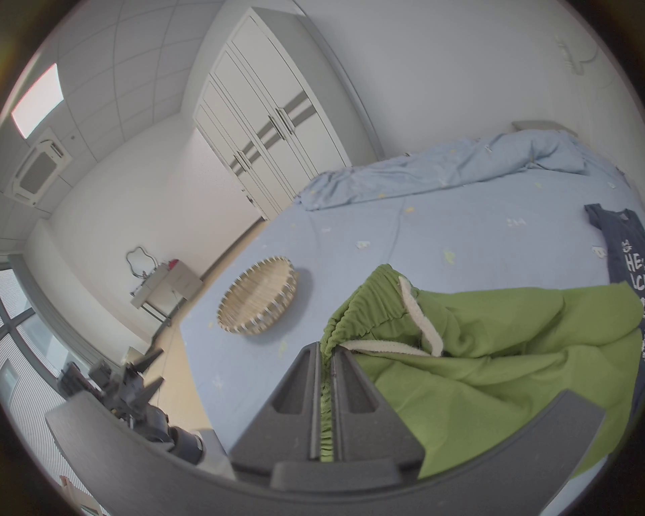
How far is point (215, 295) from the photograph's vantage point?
0.79m

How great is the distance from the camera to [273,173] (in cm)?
163.8

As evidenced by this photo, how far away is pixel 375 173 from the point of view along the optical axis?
71.5 cm

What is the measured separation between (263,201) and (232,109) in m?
1.10

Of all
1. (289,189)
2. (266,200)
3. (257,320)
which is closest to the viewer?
(257,320)

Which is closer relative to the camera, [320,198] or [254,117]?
[320,198]

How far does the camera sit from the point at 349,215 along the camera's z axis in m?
0.68

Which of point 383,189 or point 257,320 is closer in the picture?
point 257,320

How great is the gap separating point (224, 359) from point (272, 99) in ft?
5.24

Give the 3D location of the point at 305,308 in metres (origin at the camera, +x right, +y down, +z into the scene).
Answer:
(-0.044, 0.131, 0.439)

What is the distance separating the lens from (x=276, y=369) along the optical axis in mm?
344

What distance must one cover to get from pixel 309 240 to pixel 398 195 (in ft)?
1.27

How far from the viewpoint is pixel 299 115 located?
103.0 cm

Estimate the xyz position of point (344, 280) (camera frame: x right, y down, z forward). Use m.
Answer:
(0.057, 0.057, 0.439)

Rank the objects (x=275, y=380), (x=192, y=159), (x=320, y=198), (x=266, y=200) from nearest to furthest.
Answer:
(x=275, y=380), (x=320, y=198), (x=266, y=200), (x=192, y=159)

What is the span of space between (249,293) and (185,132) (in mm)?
3662

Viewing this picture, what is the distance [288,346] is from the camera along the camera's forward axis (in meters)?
0.38

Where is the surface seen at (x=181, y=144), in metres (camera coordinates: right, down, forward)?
(-2.541, -2.051, 2.256)

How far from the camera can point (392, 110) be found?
1.08m

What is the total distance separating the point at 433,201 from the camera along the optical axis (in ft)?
1.55

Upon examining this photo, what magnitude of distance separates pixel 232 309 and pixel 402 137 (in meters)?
1.69

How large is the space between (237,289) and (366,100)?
165.3cm

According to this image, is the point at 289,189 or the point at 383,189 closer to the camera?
the point at 383,189
